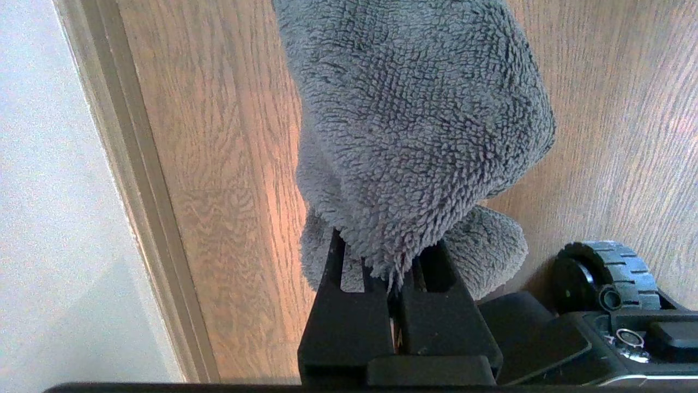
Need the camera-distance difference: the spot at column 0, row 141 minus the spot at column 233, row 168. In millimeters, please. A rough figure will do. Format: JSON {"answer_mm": -215}
